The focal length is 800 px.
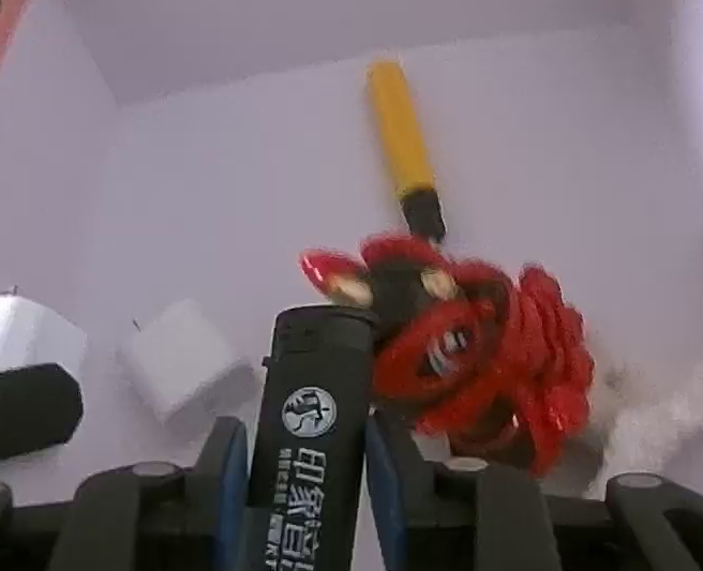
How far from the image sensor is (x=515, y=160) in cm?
35.9

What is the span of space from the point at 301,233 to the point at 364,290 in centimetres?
14.6

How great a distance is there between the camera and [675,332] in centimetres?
29.5

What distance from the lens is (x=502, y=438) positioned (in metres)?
0.23

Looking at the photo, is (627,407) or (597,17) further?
(597,17)

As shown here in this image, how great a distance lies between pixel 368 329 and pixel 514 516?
82 millimetres

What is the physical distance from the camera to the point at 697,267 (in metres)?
0.31

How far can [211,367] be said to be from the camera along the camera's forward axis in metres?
0.30

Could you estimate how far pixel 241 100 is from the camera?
418 mm

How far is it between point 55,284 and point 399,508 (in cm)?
28.3

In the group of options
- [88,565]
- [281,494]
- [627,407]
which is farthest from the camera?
[627,407]

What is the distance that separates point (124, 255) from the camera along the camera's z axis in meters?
0.37

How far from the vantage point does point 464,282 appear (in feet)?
0.71

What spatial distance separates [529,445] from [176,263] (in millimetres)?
197

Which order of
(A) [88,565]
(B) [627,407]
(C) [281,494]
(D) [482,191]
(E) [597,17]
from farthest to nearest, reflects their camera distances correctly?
(E) [597,17], (D) [482,191], (B) [627,407], (C) [281,494], (A) [88,565]

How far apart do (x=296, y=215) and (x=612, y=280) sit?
0.476 feet

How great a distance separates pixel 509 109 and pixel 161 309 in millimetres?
190

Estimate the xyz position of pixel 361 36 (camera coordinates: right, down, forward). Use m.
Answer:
(0.006, -0.131, 0.409)

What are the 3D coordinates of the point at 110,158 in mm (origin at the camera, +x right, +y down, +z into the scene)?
(-129, -68, 413)

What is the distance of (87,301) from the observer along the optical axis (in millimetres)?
360

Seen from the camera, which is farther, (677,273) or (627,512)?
(677,273)

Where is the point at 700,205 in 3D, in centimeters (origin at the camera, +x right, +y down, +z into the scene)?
(15.2, -3.4, 32.3)
